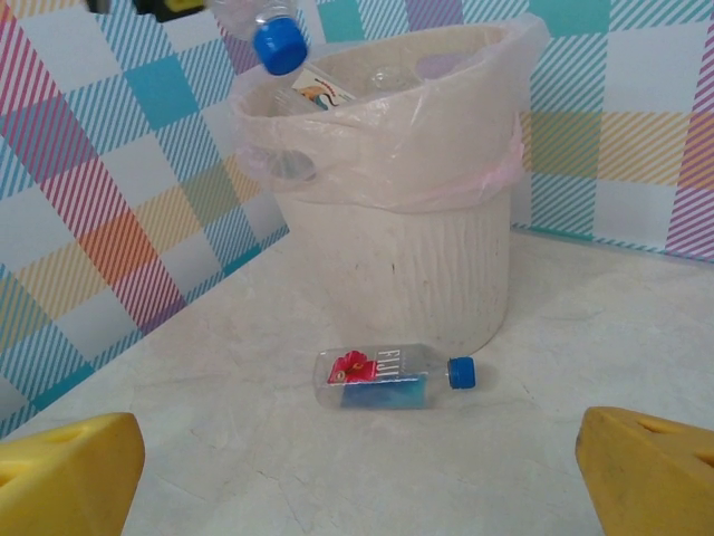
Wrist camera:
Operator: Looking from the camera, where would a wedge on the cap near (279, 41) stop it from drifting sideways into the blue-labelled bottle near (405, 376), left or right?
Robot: right
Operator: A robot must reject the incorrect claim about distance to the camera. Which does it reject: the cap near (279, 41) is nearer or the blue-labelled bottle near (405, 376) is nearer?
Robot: the blue-labelled bottle is nearer
